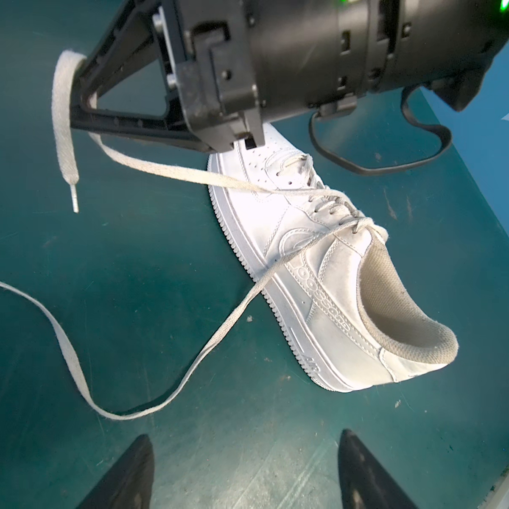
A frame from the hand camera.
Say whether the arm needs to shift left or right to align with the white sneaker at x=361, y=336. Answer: Right, I think.
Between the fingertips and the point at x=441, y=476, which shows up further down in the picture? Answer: The point at x=441, y=476 is further down in the picture.
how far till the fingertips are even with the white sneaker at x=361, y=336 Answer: 10.8cm in the pointing direction.
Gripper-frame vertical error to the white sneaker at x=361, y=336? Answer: It's 4.2cm down.
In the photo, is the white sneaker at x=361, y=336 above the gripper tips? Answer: Yes.
